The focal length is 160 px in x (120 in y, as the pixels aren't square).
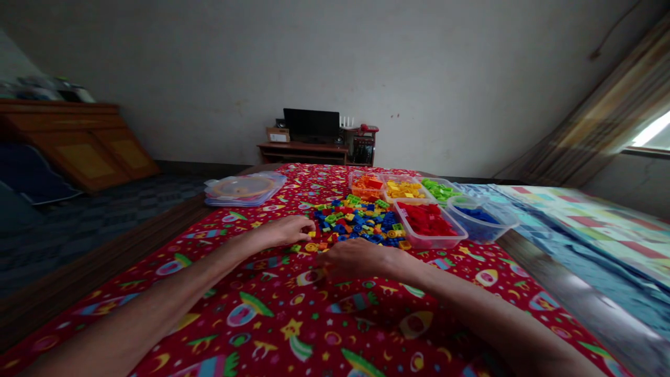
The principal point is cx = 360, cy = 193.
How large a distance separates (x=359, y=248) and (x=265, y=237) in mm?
148

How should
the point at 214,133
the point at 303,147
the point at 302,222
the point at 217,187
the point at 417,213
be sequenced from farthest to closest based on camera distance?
the point at 214,133 > the point at 303,147 > the point at 217,187 > the point at 417,213 > the point at 302,222

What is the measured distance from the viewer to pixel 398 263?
8.02 inches

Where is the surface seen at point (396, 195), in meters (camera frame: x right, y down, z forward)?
(0.113, 0.007, 0.517)

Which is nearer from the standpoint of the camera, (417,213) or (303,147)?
(417,213)

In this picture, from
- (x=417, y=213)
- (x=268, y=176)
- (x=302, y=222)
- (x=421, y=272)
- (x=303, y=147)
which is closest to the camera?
(x=421, y=272)

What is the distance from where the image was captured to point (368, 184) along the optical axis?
54.1 cm

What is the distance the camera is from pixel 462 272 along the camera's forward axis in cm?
30.8

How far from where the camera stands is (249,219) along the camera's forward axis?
1.318ft

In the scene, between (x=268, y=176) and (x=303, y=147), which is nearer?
(x=268, y=176)

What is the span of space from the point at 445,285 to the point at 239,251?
27.3 centimetres

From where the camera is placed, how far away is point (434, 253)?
0.345 m

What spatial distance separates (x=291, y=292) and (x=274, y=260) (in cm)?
8.1

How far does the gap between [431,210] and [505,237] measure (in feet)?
0.671

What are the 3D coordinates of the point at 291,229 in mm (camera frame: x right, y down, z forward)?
(-121, 85, 292)

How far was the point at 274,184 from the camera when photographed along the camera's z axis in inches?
20.43

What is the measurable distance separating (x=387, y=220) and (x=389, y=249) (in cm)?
17.8

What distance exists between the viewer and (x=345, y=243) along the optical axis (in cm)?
24.9

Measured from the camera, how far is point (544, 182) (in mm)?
2020

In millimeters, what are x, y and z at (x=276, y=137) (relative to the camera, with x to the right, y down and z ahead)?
(-744, -667, 1469)

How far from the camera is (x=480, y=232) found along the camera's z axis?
389 millimetres

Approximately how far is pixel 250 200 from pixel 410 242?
43.6 centimetres
